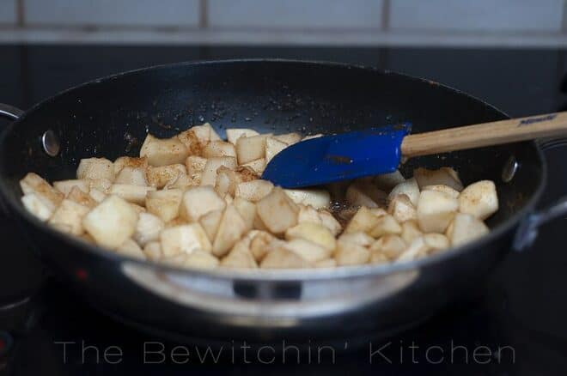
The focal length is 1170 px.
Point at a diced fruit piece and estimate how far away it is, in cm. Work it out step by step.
Position in the image: (111, 221)
Opposite edges: (89, 233), (134, 209)
Size in the image = sqrt((134 - 89)^2 + (233 - 209)^2) = 51 px
Physical size ≈ 2.5 cm
Distance from the camera = focal length * physical size / size in the image = 1170 * 2.5 / 51 = 57.4 cm
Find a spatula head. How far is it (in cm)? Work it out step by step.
Position in the image: (338, 157)
Opposite edges: (262, 174), (408, 131)
Size in the image = sqrt((408 - 262)^2 + (174 - 131)^2) = 152 px
Physical size ≈ 8.4 cm
Distance from the camera = focal length * physical size / size in the image = 1170 * 8.4 / 152 = 64.7 cm
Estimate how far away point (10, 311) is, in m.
0.575
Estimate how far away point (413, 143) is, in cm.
61.7
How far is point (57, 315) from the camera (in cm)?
57.6
